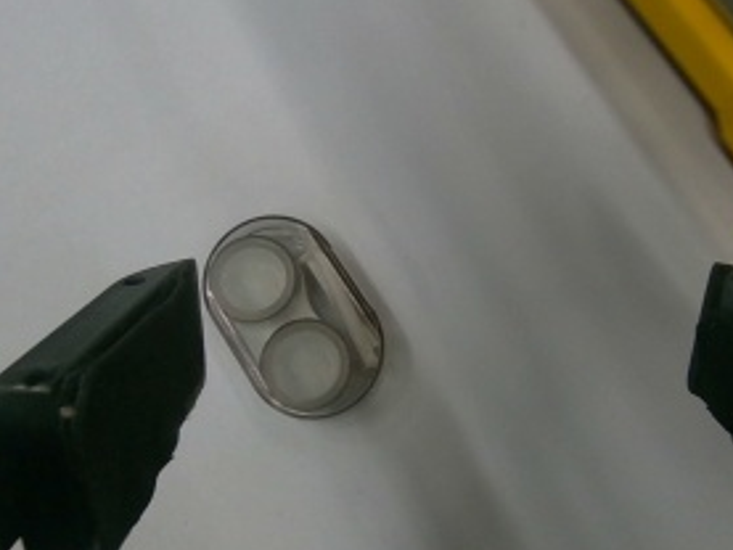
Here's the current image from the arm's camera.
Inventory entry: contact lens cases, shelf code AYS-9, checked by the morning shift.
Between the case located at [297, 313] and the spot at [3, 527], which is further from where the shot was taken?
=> case located at [297, 313]
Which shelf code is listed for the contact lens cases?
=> AYS-9
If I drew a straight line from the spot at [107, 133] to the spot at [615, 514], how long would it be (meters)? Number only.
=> 0.207
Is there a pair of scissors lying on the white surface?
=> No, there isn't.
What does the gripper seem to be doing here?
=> It seems to be lining up its open jaws to grasp the small object on the white surface.
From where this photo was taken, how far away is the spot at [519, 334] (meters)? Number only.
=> 0.184
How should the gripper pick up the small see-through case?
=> Close the jaws gently on its sides so the plastic doesn't crack or slip.
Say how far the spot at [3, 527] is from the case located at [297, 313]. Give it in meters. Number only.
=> 0.107
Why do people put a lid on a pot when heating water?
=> A lid keeps the heat in, so the water boils sooner.
